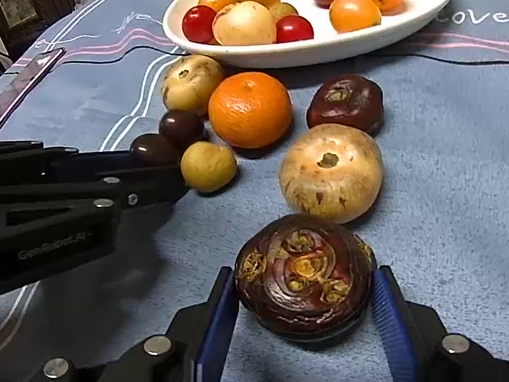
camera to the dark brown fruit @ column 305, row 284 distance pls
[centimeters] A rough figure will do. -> 11 cm
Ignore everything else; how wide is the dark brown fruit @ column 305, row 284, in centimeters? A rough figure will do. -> 4 cm
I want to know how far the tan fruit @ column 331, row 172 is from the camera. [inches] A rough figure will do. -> 6 in
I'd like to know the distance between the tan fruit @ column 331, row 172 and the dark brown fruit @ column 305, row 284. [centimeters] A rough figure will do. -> 5 cm
